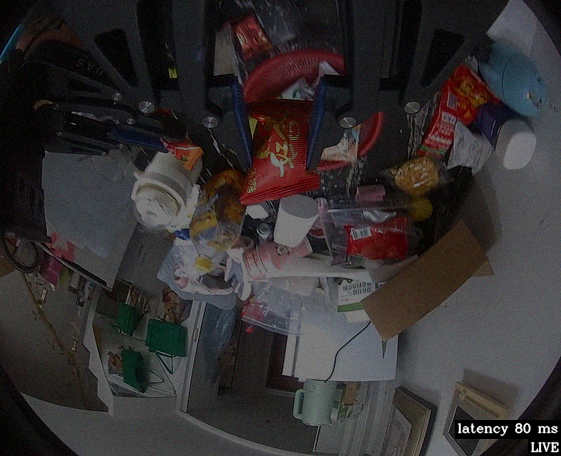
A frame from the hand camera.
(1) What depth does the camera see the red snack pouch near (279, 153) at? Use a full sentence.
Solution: From the lens, the red snack pouch near (279, 153) is about 106 millimeters away.
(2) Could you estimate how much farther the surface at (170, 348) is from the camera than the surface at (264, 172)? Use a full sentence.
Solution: The depth of the surface at (170, 348) exceeds that of the surface at (264, 172) by 1364 millimeters.
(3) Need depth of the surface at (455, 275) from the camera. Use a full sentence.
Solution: The estimated depth of the surface at (455, 275) from the camera is 251 millimeters.
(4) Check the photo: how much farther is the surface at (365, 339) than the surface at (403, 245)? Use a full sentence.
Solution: The surface at (365, 339) is more remote from the camera than the surface at (403, 245) by 384 millimeters.
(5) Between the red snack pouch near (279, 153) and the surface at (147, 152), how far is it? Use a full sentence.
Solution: The vector from the surface at (147, 152) to the red snack pouch near (279, 153) has a length of 428 millimeters.
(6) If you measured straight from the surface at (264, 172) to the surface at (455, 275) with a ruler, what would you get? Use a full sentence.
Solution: The Euclidean distance from the surface at (264, 172) to the surface at (455, 275) measures 339 millimeters.
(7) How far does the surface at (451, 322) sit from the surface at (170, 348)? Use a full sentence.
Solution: The 3D distance between the surface at (170, 348) and the surface at (451, 322) comes to 2006 millimeters.
